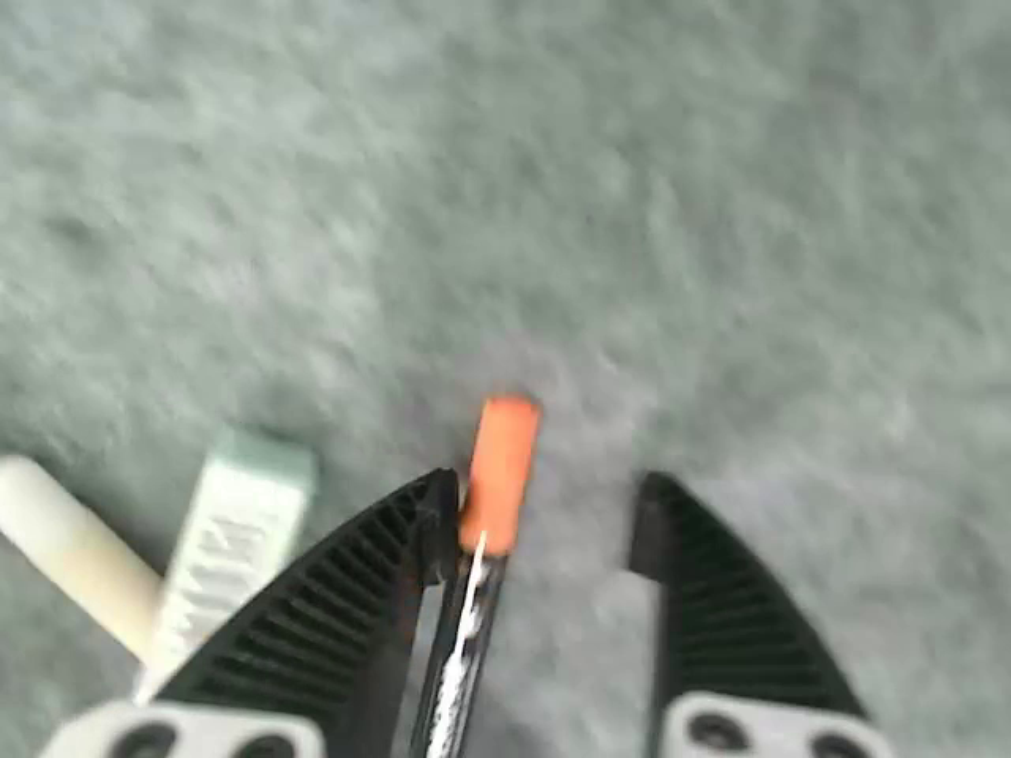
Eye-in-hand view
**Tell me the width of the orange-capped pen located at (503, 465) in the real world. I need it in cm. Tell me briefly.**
To fit around the orange-capped pen located at (503, 465), the fingers should spread 1.0 centimeters.

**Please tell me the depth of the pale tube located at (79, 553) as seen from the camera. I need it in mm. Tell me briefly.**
Looking through the camera, the pale tube located at (79, 553) is about 124 millimeters away.

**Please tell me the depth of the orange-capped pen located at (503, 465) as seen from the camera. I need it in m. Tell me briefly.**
The camera is separated from the orange-capped pen located at (503, 465) by 0.119 meters.

